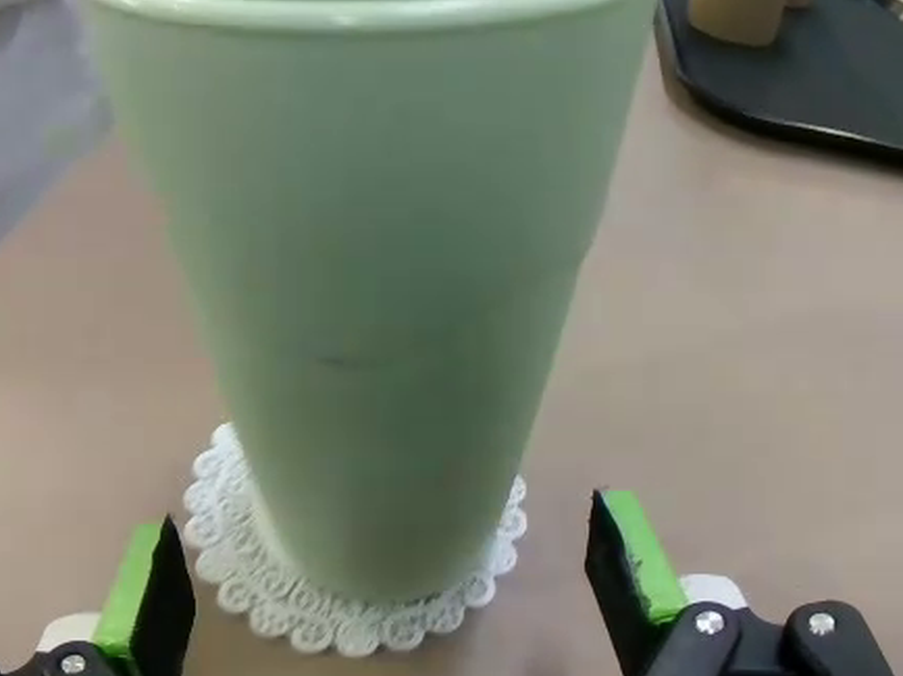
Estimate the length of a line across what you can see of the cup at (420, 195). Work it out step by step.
Physical size ≈ 6.7 cm
Endpoints: (190, 283), (626, 117)
Size in pixels = sqrt((626 - 190)^2 + (283 - 117)^2) = 467 px
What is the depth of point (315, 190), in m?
0.09
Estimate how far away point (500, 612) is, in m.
0.18
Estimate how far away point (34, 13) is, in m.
0.49
